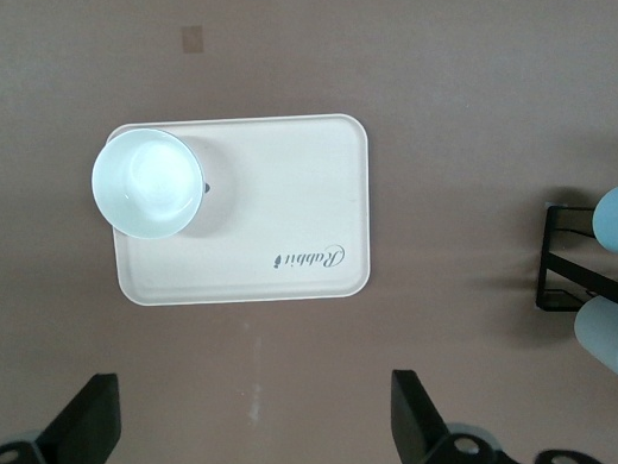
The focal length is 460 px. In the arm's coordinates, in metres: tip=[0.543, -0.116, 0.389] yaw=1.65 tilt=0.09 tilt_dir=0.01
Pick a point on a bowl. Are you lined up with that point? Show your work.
Bowl: pixel (146, 182)
Going straight down, the gripper lands at: (280, 200)
Error right in the image ≈ -0.154 m
Error up in the image ≈ 0.026 m
Image right, in the arm's axes = (cos(yaw), sin(yaw)) = (cos(1.65), sin(1.65)) = (-0.079, 0.997)
Image up, in the arm's axes = (-sin(yaw), cos(yaw)) = (-0.997, -0.079)
Move = error right × image right + error up × image up = -0.154 × (-0.079, 0.997) + 0.026 × (-0.997, -0.079) = (-0.014, -0.156) m
Goal = tip + move = (0.543, -0.116) + (-0.014, -0.156) = (0.529, -0.272) m
Length of the move = √((-0.014)² + (-0.156)²) = 0.157 m
Lined up (within 0.02 m)? 0.157 ≥ 0.02, so no
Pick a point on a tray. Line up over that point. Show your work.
Tray: pixel (284, 214)
Going straight down, the gripper lands at: (280, 200)
Error right in the image ≈ 0.006 m
Error up in the image ≈ -0.018 m
Image right, in the arm's axes = (cos(yaw), sin(yaw)) = (cos(1.65), sin(1.65)) = (-0.079, 0.997)
Image up, in the arm's axes = (-sin(yaw), cos(yaw)) = (-0.997, -0.079)
Move = error right × image right + error up × image up = 0.006 × (-0.079, 0.997) + (-0.018) × (-0.997, -0.079) = (0.017, 0.007) m
Goal = tip + move = (0.543, -0.116) + (0.017, 0.007) = (0.560, -0.109) m
Length of the move = √(0.017² + 0.007²) = 0.018 m
Lined up to begin with (within 0.02 m)? 0.018 < 0.02, so yes
